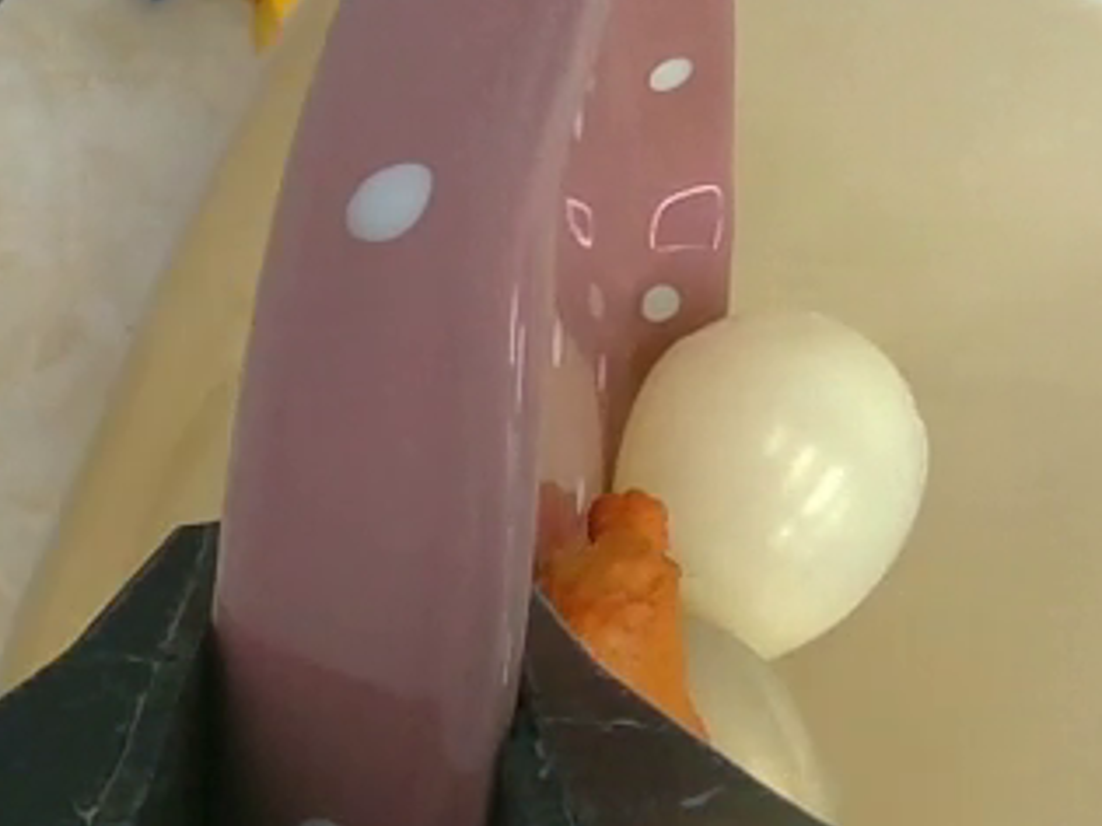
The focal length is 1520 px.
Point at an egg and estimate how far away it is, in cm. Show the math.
Position in the image: (778, 435)
Endpoints: (703, 331), (859, 604)
Size in pixels = √((859 − 703)² + (604 − 331)²) = 314 px
Real size ≈ 5.2 cm
Distance = focal length × real size / size in pixels = 1520 × 5.2 / 314 = 25.2 cm
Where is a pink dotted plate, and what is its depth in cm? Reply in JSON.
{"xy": [502, 225], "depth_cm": 10.7}
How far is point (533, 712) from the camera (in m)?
0.098
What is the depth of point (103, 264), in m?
0.480
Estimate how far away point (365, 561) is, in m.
0.106
